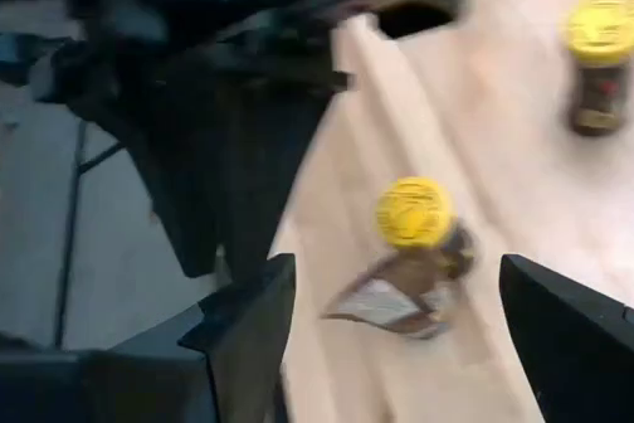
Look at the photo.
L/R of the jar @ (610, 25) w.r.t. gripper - right
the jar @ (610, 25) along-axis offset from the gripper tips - 0.168 meters
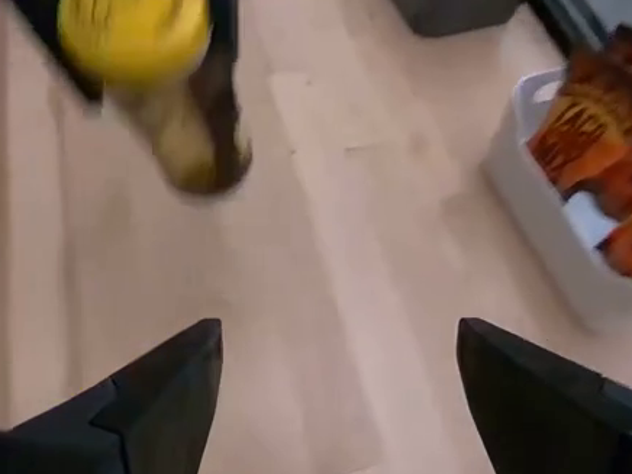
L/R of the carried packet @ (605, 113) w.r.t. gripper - right
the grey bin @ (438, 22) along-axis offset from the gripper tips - 0.415 meters
